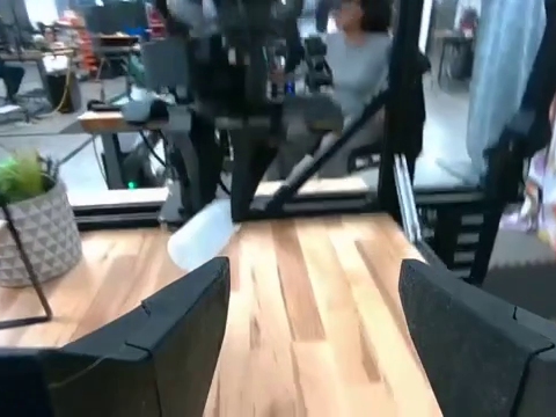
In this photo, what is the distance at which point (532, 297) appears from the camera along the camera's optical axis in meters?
1.804

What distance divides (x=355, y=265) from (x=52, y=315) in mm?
417

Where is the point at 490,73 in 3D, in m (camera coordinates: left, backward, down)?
(-1.533, -2.645, -0.972)

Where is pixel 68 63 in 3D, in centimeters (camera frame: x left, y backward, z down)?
(265.8, -482.4, -185.0)

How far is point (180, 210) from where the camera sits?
0.704m

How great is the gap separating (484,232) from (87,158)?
3594 millimetres

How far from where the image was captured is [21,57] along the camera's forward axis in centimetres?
470.4

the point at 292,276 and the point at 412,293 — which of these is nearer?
the point at 412,293

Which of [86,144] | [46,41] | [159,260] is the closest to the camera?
[159,260]

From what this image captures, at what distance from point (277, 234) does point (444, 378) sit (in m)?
0.581

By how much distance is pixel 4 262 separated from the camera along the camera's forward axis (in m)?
0.516

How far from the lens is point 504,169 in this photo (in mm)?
704

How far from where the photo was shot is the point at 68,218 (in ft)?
1.869

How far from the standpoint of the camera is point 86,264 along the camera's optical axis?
590 millimetres

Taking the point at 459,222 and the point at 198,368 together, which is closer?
the point at 198,368

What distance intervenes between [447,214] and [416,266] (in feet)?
2.281

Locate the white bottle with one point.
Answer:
(199, 232)

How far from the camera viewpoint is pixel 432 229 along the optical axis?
2.419 feet
